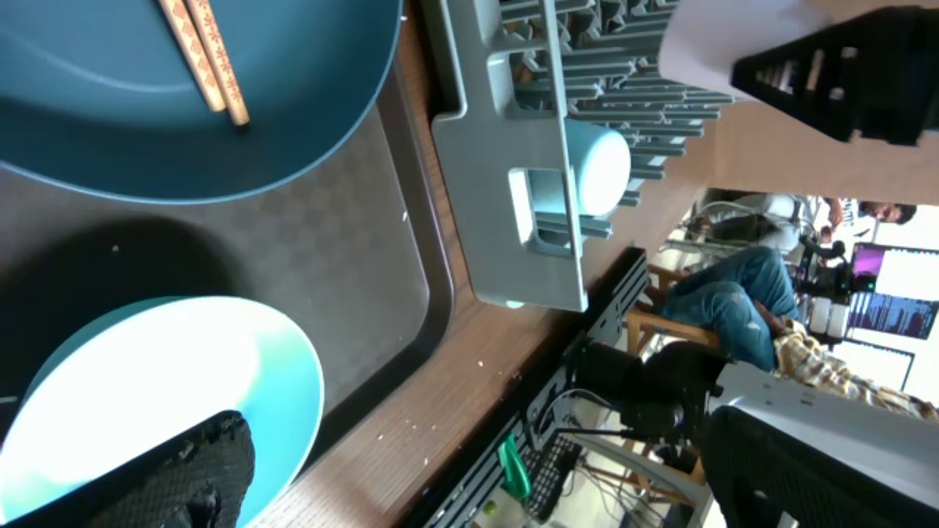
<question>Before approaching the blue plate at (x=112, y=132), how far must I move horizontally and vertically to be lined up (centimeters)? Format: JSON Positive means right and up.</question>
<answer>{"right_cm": -14, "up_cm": 4}</answer>
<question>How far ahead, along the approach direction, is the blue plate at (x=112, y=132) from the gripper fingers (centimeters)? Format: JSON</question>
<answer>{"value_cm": 12}</answer>
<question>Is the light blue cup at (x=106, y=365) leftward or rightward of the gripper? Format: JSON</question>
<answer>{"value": "left"}</answer>
